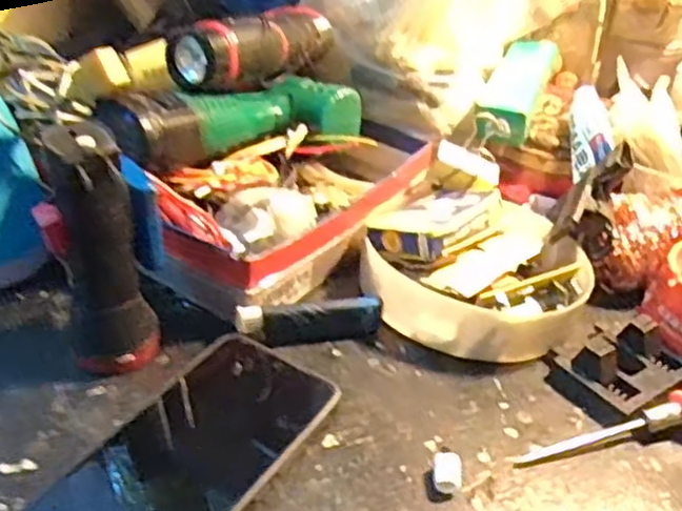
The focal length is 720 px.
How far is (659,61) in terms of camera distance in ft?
1.989

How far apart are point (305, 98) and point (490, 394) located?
0.223m

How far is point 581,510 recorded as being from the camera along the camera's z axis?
326 mm

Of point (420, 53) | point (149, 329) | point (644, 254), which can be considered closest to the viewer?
point (149, 329)

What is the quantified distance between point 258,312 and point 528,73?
307mm

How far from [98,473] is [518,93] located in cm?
39.4

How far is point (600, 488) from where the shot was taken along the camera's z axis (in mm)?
337

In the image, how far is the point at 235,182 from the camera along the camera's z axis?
426mm

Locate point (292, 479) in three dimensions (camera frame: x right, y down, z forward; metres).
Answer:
(-0.022, 0.103, 0.332)

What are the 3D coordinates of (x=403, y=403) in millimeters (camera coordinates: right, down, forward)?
(32, 76, 374)

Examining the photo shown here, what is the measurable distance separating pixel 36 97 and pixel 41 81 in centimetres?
1.0

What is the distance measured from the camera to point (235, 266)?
391 mm

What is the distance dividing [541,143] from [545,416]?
0.719 feet

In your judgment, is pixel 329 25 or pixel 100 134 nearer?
pixel 100 134

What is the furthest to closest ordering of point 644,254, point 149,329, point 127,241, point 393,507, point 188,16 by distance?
point 188,16 → point 644,254 → point 149,329 → point 127,241 → point 393,507

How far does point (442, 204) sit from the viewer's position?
457 mm

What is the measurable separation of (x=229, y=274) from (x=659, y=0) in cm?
40.7

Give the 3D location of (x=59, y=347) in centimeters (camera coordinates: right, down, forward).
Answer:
(-15.4, 5.0, 39.6)

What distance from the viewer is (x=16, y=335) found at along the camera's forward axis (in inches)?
15.81

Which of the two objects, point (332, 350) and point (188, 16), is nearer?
point (332, 350)

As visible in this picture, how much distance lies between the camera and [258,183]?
0.432 meters

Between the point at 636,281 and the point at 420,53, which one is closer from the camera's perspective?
the point at 636,281

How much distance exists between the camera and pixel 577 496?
332mm
